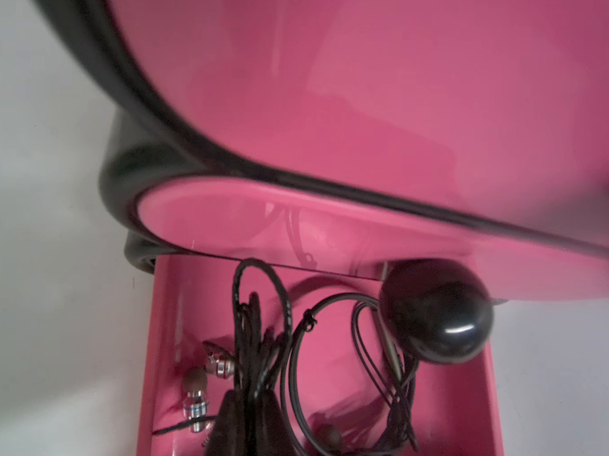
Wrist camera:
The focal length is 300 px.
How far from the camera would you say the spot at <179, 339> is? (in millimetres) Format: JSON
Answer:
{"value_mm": 134}
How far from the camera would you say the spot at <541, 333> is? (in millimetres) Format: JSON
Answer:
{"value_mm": 266}
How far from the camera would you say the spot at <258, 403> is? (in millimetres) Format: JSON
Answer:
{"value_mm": 83}
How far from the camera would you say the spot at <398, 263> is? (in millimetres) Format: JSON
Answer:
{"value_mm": 103}
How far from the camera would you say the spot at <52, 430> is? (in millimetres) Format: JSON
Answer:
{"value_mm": 114}
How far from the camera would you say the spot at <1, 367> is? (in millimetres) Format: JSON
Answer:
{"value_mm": 111}
